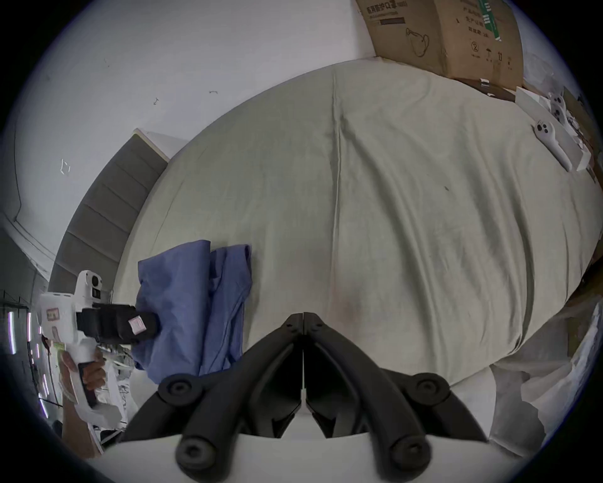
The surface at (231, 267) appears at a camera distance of 192 millimeters.
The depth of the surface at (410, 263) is 131 millimeters.
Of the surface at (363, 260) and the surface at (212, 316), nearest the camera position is the surface at (363, 260).
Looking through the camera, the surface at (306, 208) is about 202 millimeters away.
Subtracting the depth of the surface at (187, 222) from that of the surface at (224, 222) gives -61 millimeters.
